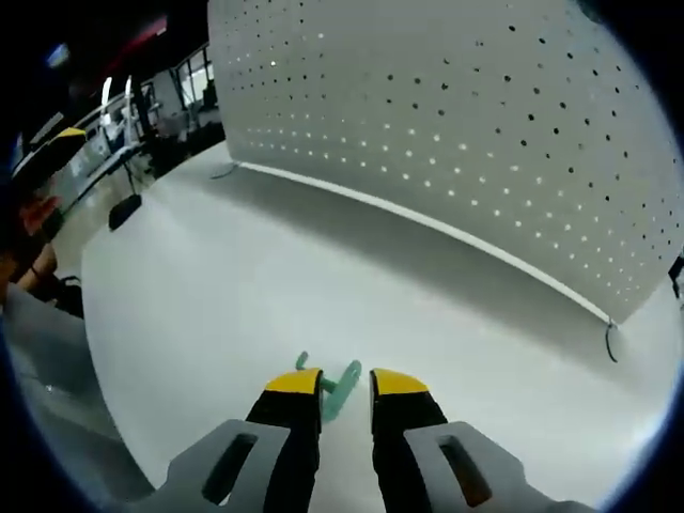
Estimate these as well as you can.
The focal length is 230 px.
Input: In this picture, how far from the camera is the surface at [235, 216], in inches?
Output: about 10.4 in
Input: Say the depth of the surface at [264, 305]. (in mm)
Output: about 179 mm
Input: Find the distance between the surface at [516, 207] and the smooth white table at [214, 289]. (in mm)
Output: about 298 mm
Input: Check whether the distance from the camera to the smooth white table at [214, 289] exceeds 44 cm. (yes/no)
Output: no
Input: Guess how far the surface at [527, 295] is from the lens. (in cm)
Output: about 17.7 cm
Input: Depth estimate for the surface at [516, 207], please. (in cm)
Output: about 16.5 cm
